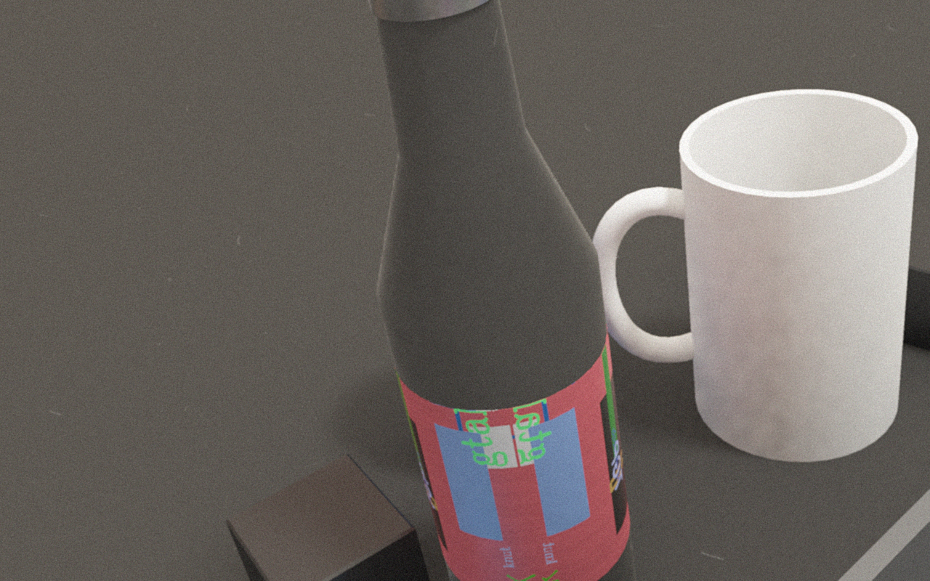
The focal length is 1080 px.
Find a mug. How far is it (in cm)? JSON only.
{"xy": [786, 269], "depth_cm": 35.5}
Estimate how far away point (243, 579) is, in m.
0.400
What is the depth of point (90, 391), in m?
0.515
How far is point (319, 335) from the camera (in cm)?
52.2
